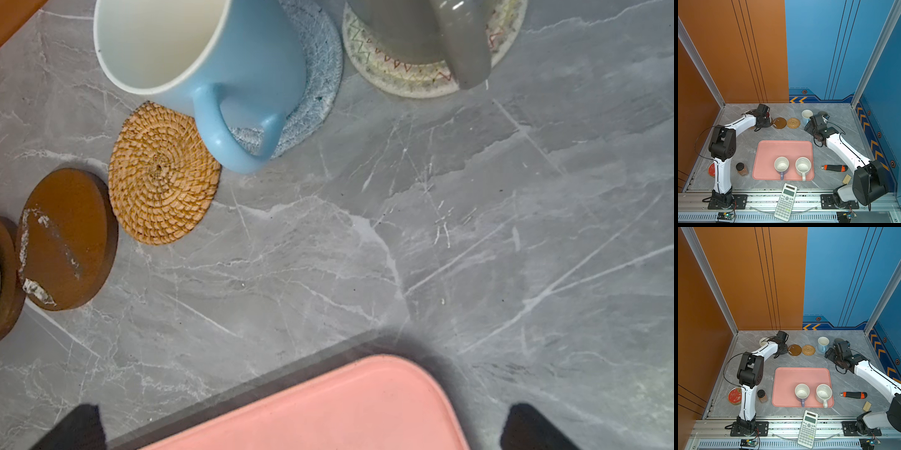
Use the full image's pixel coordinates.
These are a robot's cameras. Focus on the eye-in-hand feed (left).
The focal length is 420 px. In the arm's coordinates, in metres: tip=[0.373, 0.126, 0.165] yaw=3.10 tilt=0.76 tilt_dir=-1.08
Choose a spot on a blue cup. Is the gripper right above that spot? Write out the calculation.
Blue cup: pixel (191, 17)
Where the gripper would land: (424, 329)
Offset right in the picture ≈ -0.111 m
Offset up in the picture ≈ 0.164 m
Picture right, in the arm's axes = (cos(yaw), sin(yaw)) = (cos(3.10), sin(3.10)) = (-0.999, 0.042)
Picture up, in the arm's axes = (-sin(yaw), cos(yaw)) = (-0.042, -0.999)
Move = offset right * picture right + offset up * picture up = -0.111 * (-0.999, 0.042) + 0.164 * (-0.042, -0.999) = (0.104, -0.168) m
Target = tip + move = (0.373, 0.126) + (0.104, -0.168) = (0.477, -0.042) m
Distance to move = sqrt(0.104^2 + (-0.168)^2) = 0.198 m
Lined up (within 0.02 m)? 0.198 >= 0.02, so no
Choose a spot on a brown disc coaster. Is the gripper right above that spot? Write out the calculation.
Brown disc coaster: pixel (7, 266)
Where the gripper would land: (424, 329)
Offset right in the picture ≈ -0.351 m
Offset up in the picture ≈ 0.030 m
Picture right, in the arm's axes = (cos(yaw), sin(yaw)) = (cos(3.10), sin(3.10)) = (-0.999, 0.042)
Picture up, in the arm's axes = (-sin(yaw), cos(yaw)) = (-0.042, -0.999)
Move = offset right * picture right + offset up * picture up = -0.351 * (-0.999, 0.042) + 0.030 * (-0.042, -0.999) = (0.349, -0.045) m
Target = tip + move = (0.373, 0.126) + (0.349, -0.045) = (0.722, 0.081) m
Distance to move = sqrt(0.349^2 + (-0.045)^2) = 0.352 m
Lined up (within 0.02 m)? 0.352 >= 0.02, so no
